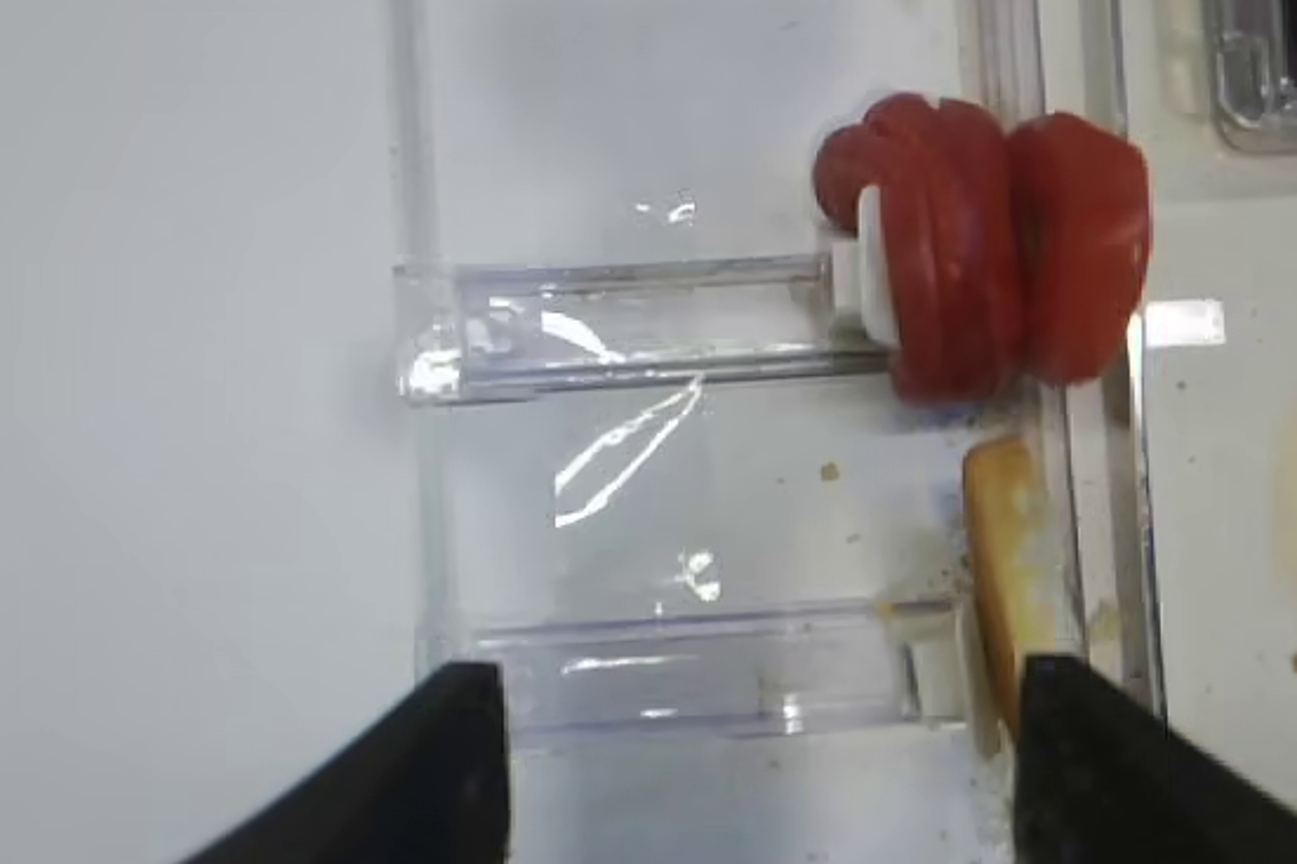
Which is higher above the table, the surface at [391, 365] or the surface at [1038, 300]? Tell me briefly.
The surface at [1038, 300] is higher.
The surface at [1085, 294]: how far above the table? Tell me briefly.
Its height is 6.9cm.
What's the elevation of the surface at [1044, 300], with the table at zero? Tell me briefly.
It's 5.9cm up.
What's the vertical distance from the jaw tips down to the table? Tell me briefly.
The tips are 20.7cm up.
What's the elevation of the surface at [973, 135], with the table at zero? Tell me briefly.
It's 5.0cm up.
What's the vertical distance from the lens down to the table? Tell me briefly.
The camera is at 32.9cm.
